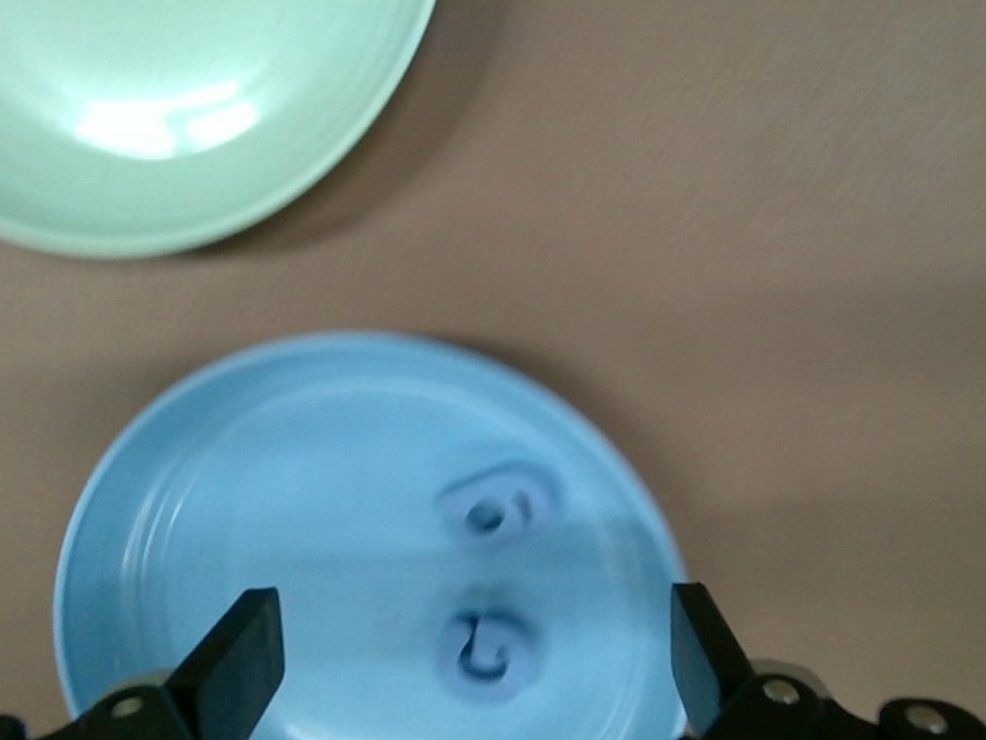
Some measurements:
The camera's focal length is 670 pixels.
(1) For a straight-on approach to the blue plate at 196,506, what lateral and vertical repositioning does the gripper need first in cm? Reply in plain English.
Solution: That's 9.4 cm left and 0.5 cm up.
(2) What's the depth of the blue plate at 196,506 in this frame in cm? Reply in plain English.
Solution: Depth: 21.2 cm.
